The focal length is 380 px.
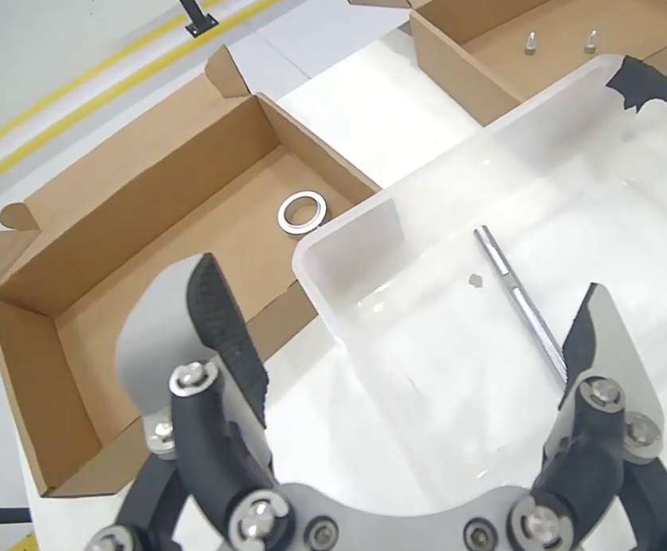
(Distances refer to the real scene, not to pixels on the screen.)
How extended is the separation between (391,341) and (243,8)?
1.811m

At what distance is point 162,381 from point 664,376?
12.33 inches

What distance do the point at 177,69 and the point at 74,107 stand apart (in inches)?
16.61

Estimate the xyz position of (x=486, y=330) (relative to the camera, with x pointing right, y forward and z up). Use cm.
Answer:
(12.1, 29.3, -4.4)

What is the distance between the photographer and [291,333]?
13.27 inches

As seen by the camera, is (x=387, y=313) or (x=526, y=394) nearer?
(x=526, y=394)

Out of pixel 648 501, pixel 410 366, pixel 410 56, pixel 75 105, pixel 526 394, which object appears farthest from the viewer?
pixel 75 105

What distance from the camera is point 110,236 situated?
408 millimetres

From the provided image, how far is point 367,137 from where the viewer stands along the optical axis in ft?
1.383

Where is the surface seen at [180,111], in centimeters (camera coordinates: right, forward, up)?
(-20.8, 53.8, 22.4)

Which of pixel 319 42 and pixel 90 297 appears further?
pixel 319 42

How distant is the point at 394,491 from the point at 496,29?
50.8cm

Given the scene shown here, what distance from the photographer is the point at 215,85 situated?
0.512m

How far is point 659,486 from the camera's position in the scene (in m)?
0.069

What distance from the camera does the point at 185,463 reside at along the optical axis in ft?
0.260

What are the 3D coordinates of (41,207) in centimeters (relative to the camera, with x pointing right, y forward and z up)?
(-38.5, 53.2, 8.9)

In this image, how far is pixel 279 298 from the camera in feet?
0.964

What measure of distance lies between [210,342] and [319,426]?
0.741 ft

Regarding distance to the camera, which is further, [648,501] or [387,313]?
[387,313]

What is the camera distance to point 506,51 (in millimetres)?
415

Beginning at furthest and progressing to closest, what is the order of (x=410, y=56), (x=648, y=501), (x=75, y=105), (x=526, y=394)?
1. (x=75, y=105)
2. (x=410, y=56)
3. (x=526, y=394)
4. (x=648, y=501)

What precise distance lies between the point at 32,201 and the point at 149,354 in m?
0.577

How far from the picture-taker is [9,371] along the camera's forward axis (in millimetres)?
323
